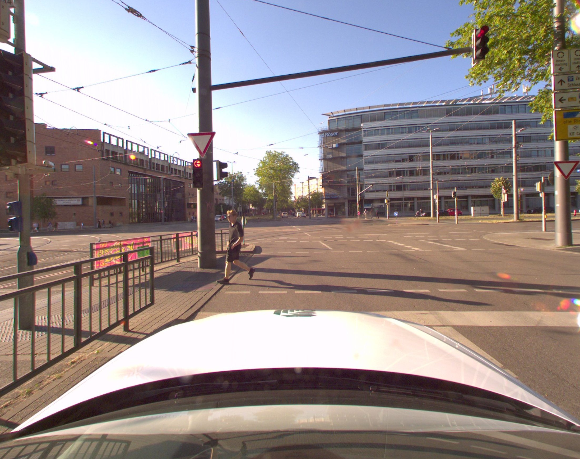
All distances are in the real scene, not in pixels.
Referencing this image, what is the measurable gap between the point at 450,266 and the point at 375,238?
7.56 metres

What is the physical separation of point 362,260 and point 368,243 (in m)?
4.73

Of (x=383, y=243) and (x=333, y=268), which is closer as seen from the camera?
(x=333, y=268)

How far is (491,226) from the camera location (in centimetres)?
2108

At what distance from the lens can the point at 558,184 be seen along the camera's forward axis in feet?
184

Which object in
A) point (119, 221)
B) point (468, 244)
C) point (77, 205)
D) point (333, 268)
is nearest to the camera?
point (333, 268)

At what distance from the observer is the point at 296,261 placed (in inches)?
330

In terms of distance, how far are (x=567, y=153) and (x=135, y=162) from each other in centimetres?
10144

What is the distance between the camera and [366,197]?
5957cm

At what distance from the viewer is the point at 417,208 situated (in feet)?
191

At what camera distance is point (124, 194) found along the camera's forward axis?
59.5 metres

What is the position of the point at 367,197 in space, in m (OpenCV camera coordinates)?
(18.25, -7.44, 59.47)

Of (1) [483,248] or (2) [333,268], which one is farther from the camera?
(1) [483,248]

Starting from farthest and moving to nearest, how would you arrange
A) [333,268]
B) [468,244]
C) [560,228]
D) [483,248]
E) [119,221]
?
[119,221] → [560,228] → [468,244] → [483,248] → [333,268]

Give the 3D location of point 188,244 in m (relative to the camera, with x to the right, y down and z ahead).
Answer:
(-3.64, 0.53, 9.29)

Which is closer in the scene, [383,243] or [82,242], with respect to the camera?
[383,243]

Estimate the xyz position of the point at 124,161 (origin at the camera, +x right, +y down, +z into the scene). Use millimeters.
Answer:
(-39221, -15987, 60099)

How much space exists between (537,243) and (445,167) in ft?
174

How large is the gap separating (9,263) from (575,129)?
2251 centimetres

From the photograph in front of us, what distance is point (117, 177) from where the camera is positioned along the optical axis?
5754cm

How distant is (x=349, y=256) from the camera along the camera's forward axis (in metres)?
8.86

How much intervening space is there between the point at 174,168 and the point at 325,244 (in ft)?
258

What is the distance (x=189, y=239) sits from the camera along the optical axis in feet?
30.6
